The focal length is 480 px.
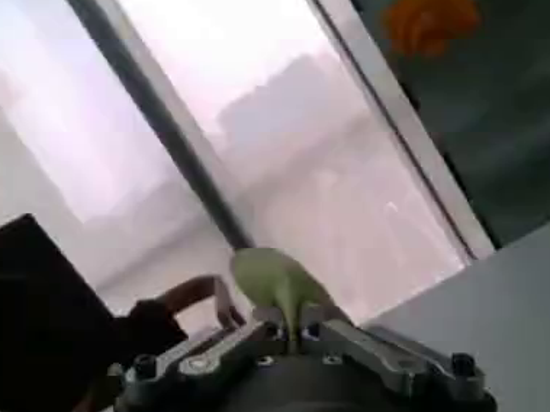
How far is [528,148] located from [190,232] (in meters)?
1.24

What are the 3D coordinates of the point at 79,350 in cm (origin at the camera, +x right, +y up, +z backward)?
(-34.5, -25.4, -83.4)

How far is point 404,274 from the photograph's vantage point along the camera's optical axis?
1.82 m

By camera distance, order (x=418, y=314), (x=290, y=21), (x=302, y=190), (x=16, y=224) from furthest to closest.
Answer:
(x=302, y=190)
(x=290, y=21)
(x=16, y=224)
(x=418, y=314)

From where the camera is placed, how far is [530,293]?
0.51 meters

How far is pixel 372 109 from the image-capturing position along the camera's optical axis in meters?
1.67

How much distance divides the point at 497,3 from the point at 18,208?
6.175ft

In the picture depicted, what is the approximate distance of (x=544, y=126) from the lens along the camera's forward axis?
3.623ft

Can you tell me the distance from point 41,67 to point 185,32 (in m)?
0.58

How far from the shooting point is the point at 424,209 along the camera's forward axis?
1.75m

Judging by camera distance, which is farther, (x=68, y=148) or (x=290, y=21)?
(x=68, y=148)

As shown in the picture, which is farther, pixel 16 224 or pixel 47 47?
pixel 47 47

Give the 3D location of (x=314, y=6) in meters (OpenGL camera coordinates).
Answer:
(0.124, 0.642, -1.528)

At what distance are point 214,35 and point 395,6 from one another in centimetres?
80.0

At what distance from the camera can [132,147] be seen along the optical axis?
183.7cm

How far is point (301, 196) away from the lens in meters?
1.80

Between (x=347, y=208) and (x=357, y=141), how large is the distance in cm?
25.0

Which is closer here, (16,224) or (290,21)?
(16,224)

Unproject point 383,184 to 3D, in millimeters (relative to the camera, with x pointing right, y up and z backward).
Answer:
(390, 77, -1741)

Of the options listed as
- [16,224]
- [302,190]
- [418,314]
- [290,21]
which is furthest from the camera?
[302,190]

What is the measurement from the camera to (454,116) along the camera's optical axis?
57.45 inches

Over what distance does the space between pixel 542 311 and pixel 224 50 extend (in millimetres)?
1449

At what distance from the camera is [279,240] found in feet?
6.08
